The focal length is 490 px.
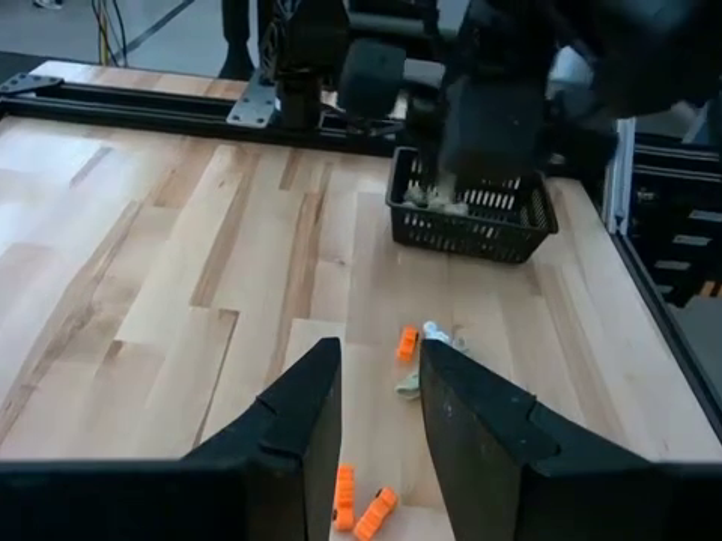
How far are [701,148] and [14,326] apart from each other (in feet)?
2.708

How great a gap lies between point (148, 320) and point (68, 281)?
3.39 inches

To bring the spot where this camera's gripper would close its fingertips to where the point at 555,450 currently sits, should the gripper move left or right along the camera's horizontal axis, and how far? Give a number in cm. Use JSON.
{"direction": "right", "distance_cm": 1.9}

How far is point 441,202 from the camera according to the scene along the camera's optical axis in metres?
0.523

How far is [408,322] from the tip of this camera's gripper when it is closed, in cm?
29.9

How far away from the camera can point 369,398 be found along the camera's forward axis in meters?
0.348

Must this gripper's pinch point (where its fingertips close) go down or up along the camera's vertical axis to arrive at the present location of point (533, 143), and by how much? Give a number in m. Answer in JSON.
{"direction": "up", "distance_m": 0.090}

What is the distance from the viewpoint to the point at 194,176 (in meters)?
0.530

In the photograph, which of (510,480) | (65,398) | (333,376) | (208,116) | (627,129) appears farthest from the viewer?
(208,116)

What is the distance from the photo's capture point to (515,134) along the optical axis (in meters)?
0.275

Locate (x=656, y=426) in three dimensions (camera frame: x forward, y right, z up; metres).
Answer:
(0.359, 0.213, -0.113)

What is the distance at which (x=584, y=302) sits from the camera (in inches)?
17.65

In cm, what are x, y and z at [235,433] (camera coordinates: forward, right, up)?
(6.4, -1.7, -2.2)

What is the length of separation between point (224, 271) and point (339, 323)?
4.53 inches

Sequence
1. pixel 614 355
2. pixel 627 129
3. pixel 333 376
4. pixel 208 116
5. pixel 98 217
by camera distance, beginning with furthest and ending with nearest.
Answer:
pixel 208 116 → pixel 627 129 → pixel 98 217 → pixel 614 355 → pixel 333 376

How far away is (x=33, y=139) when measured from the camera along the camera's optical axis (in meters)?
0.550

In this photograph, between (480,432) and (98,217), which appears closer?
(480,432)

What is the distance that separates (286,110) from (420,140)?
29.8 centimetres

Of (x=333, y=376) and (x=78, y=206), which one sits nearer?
(x=333, y=376)

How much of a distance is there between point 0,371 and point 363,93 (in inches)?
12.38

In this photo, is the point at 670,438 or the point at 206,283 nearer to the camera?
the point at 670,438

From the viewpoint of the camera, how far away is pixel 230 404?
330 millimetres

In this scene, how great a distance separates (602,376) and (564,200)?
25.4 cm

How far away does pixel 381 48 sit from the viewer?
0.333 meters

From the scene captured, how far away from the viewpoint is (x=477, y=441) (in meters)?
0.074

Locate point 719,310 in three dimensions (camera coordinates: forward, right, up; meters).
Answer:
(1.769, 1.267, -0.141)

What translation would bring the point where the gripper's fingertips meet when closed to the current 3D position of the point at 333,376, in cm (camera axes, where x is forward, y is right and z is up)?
(-2.5, -1.0, 0.2)
